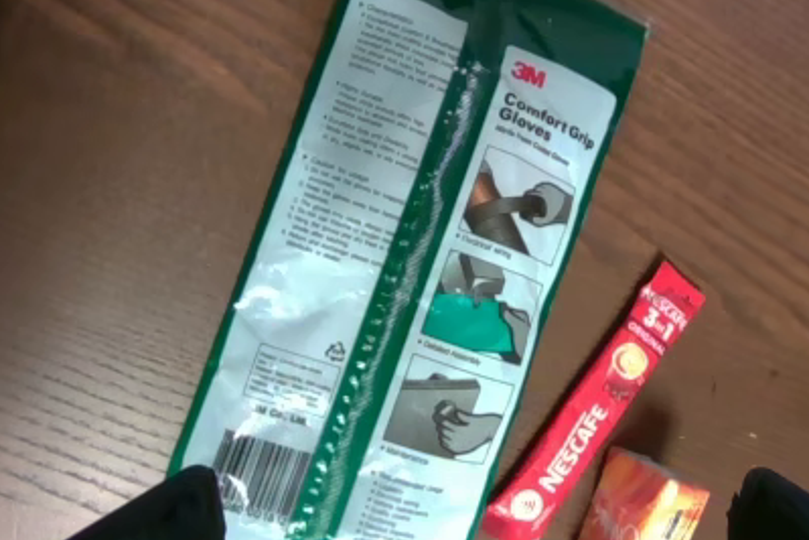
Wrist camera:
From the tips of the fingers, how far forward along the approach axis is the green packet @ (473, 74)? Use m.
0.222 meters
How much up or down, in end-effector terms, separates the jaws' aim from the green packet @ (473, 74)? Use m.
up: 0.023 meters
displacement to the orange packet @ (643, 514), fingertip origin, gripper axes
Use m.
right: 0.075 meters, down: 0.147 meters, forward: 0.138 meters
